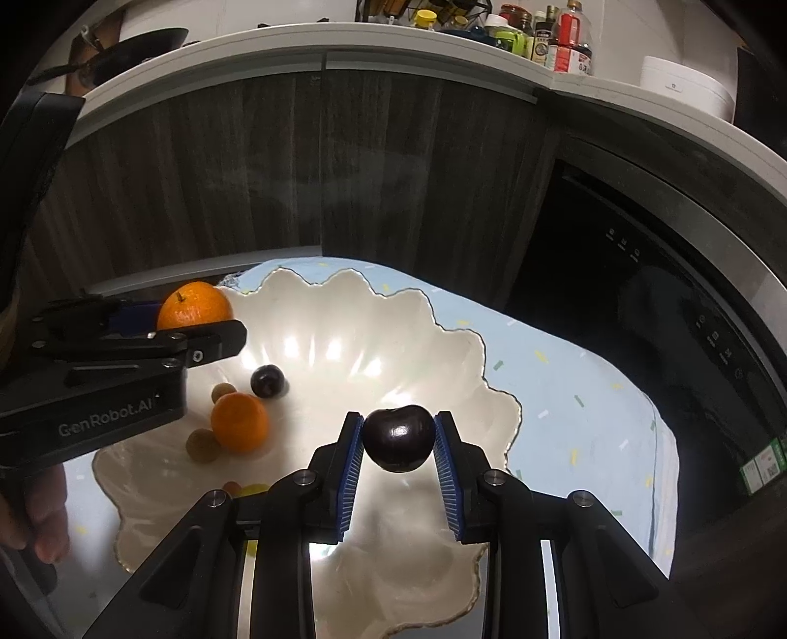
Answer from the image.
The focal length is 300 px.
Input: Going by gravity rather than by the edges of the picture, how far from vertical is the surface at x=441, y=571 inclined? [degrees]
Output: 33 degrees
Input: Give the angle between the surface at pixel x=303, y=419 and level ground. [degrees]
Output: 5 degrees
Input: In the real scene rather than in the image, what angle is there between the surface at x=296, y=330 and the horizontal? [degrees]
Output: 47 degrees
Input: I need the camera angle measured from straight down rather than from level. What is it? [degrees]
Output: 48 degrees
